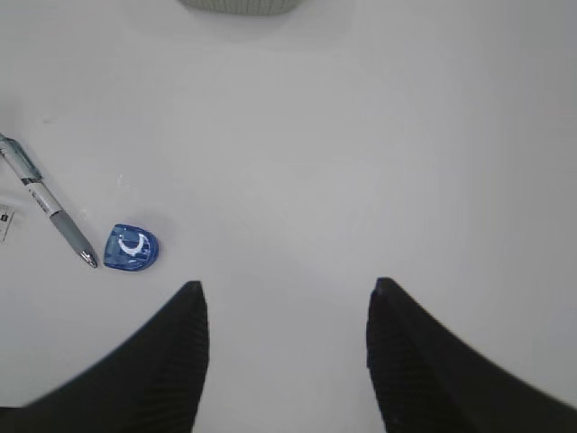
**Question:** Find the depth of the point at (154, 354).
**Answer:** about 82mm

**Question:** Quick sanity check: the point at (50, 179) more than 800mm out from the camera?
**Answer:** no

**Question:** Camera-to-point at (69, 198) range?
**Answer:** about 380mm

**Question:** Estimate depth: the point at (81, 176).
**Answer:** about 384mm

**Question:** depth of the point at (286, 324)
**Answer:** about 380mm

